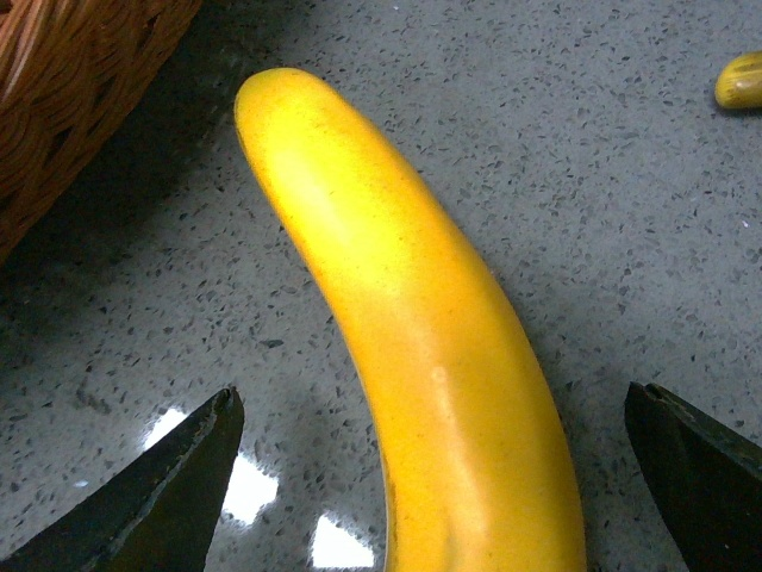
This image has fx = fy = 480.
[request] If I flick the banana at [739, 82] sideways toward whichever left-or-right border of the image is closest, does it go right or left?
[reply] right
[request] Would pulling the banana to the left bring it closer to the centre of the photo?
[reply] yes
